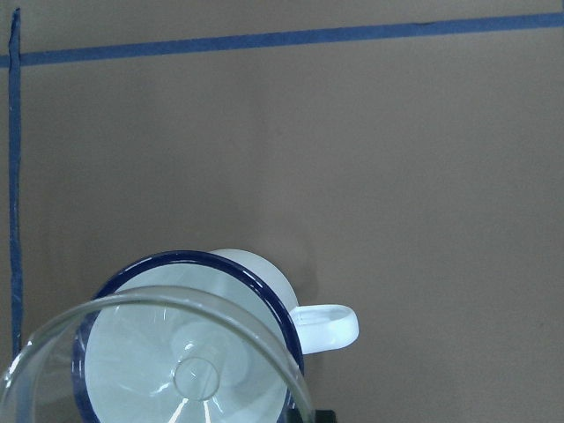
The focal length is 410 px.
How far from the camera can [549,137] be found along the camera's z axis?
0.271 meters

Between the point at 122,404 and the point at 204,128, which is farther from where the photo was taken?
the point at 204,128

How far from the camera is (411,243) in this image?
11.03 inches

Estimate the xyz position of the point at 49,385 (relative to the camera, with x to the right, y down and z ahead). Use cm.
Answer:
(-11.9, 8.8, 20.9)

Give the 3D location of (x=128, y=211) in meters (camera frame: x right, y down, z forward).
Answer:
(-0.113, -0.002, 0.300)

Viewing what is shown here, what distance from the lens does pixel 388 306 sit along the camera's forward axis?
0.924 feet

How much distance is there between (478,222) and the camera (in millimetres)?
276

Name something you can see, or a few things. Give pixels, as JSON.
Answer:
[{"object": "funnel", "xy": [142, 352]}, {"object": "cup", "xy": [265, 270]}]

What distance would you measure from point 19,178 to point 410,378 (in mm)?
320

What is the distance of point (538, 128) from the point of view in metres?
0.272

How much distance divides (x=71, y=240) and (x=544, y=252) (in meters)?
0.333

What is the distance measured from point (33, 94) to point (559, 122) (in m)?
0.375

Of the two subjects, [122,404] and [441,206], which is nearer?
[122,404]

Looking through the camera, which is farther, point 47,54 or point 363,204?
point 47,54

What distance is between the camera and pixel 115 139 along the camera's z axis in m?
0.302

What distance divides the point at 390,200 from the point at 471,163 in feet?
0.192

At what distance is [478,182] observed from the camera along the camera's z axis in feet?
0.905

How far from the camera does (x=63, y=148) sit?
30.6cm
